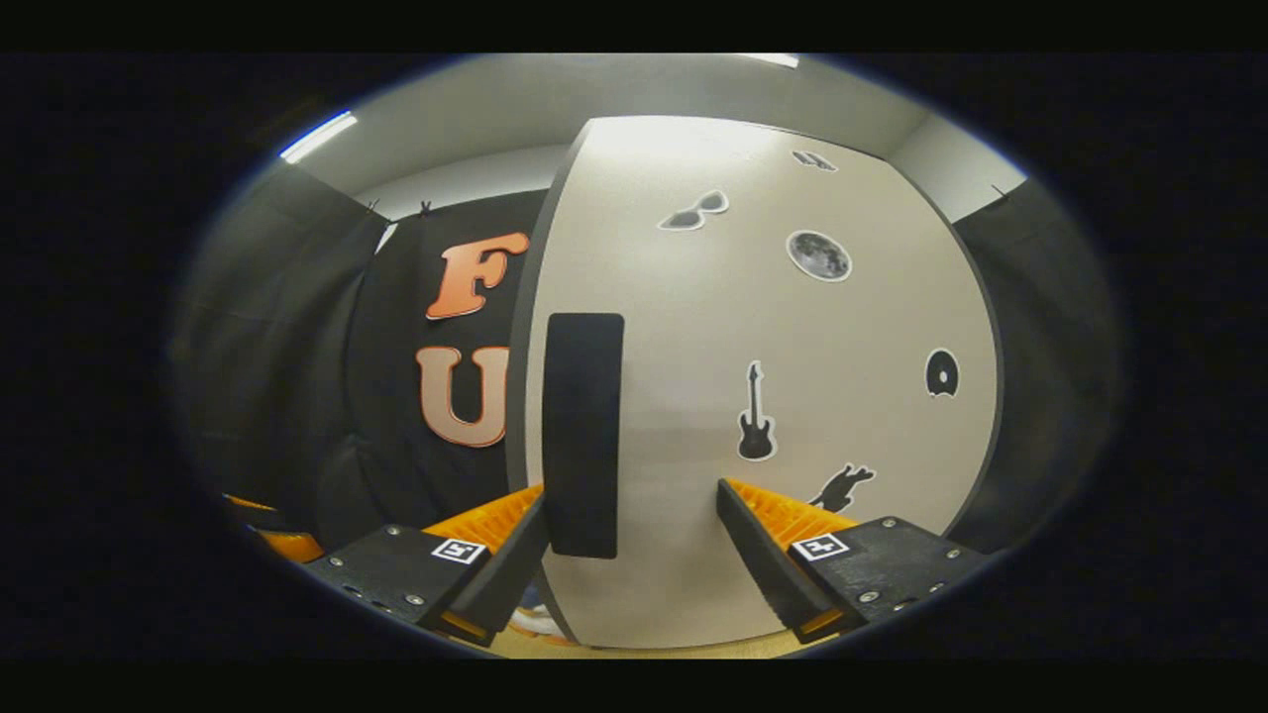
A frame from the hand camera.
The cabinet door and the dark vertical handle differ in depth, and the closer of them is the dark vertical handle.
